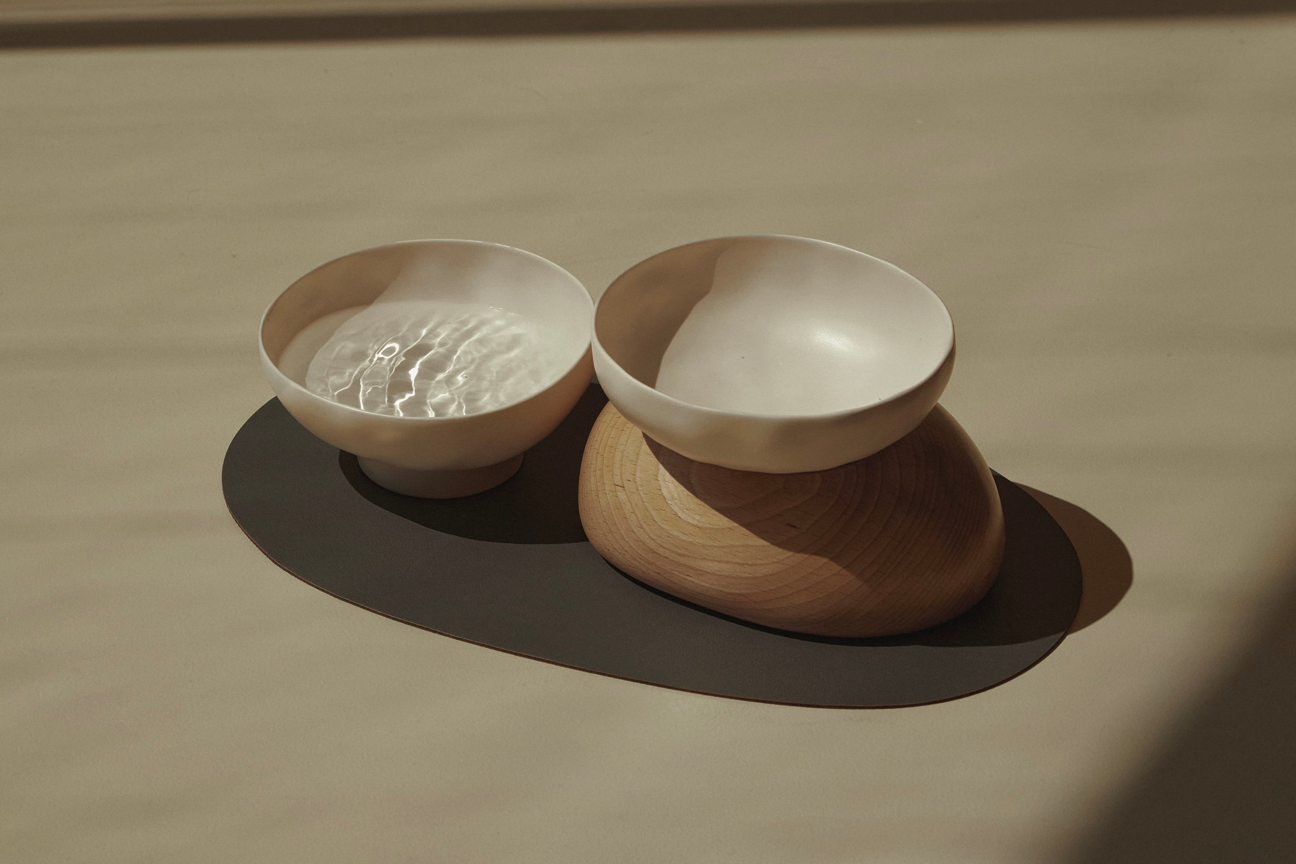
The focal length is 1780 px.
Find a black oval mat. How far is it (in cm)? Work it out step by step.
Position in the image: (598, 605)
Endpoints: (228, 502), (1038, 657)
Span in pixels = √((1038 - 228)² + (657 - 502)²) = 825 px
True span ≈ 33.0 cm
Distance from the camera = focal length · true span / span in pixels = 1780 · 33.0 / 825 = 71.2 cm
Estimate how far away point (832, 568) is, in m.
0.667
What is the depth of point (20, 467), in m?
0.813
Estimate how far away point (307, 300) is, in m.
0.769
